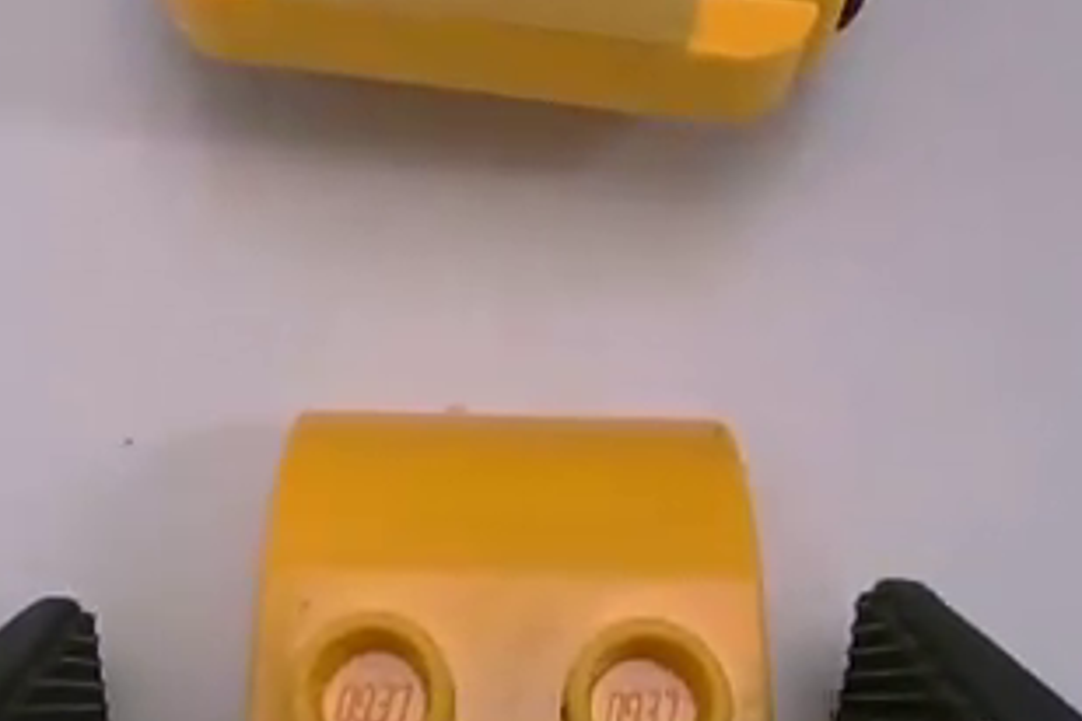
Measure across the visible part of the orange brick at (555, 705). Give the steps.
True size ≈ 3.1 cm
Edges: (250, 705), (772, 705)
Size in pixels = 772 - 250 = 522 px
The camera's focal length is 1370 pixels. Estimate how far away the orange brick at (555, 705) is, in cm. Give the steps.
Distance = focal length × true size / size in pixels = 1370 × 3.1 / 522 = 8.1 cm
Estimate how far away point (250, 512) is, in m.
0.109
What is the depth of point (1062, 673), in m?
0.102
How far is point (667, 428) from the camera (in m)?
0.095
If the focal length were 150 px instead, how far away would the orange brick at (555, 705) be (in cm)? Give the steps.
Distance = focal length × true size / size in pixels = 150 × 3.1 / 522 = 0.9 cm
